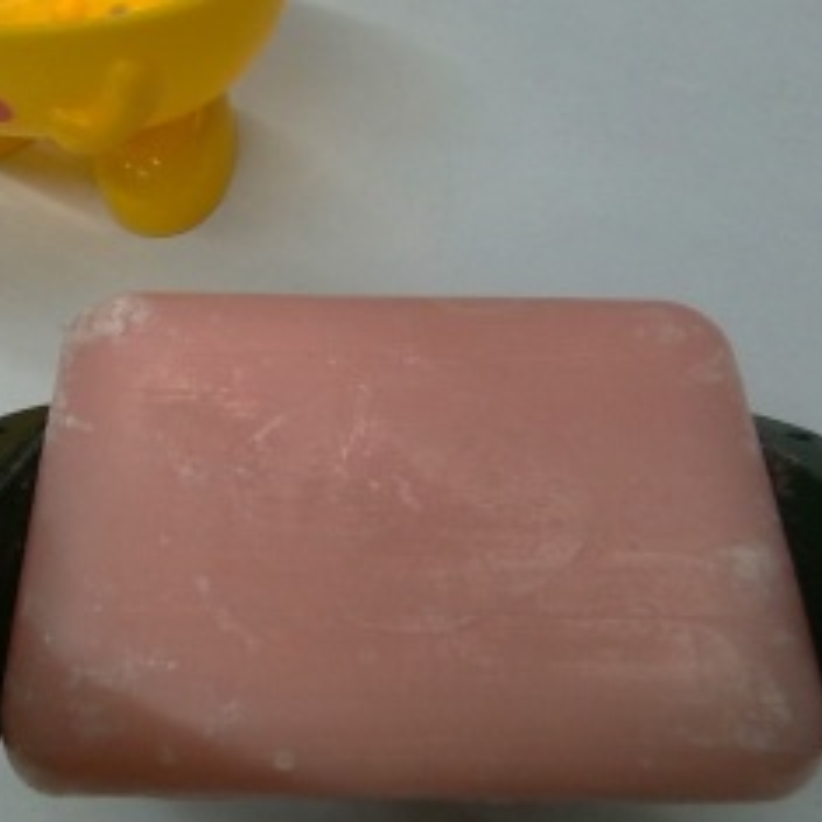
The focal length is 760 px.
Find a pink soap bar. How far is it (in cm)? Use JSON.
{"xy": [411, 582], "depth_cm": 7.1}
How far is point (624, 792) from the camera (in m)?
0.07
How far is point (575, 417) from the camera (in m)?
0.08
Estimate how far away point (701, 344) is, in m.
0.08
